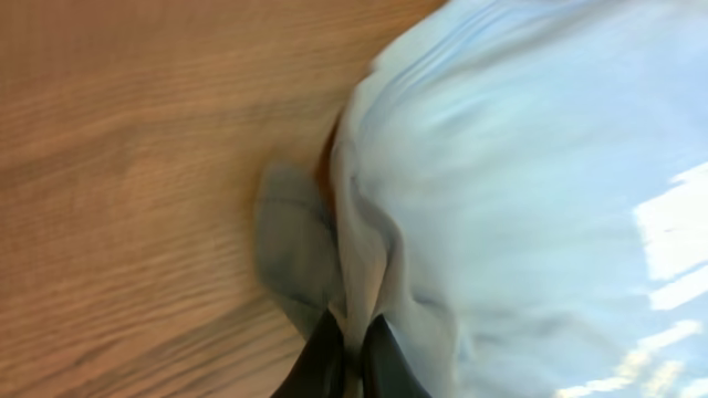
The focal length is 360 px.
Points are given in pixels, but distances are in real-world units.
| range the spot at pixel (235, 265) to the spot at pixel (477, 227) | 13.7 centimeters |
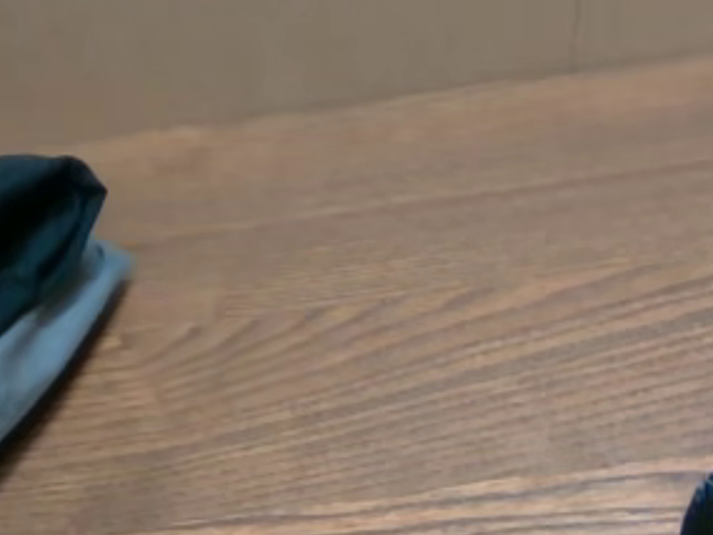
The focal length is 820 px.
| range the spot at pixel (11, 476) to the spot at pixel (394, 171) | 28.9 centimeters |
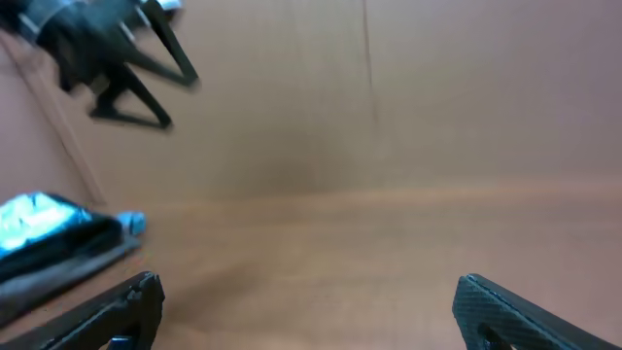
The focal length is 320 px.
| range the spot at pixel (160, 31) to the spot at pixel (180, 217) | 56.2 centimeters |
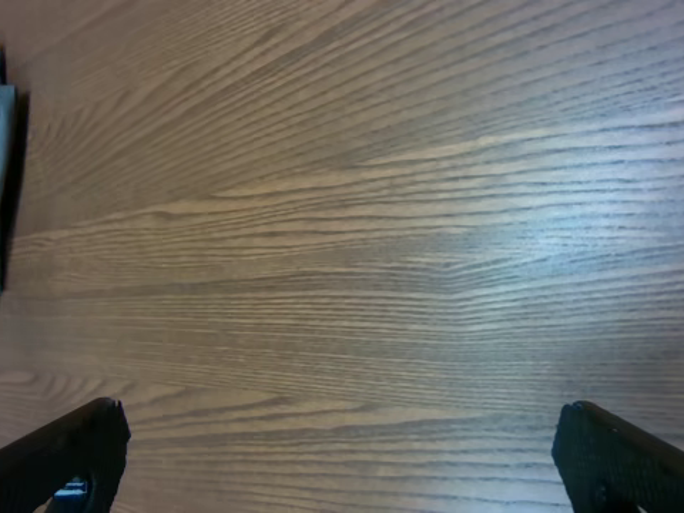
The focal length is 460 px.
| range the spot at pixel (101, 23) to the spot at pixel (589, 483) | 56.4 centimeters |
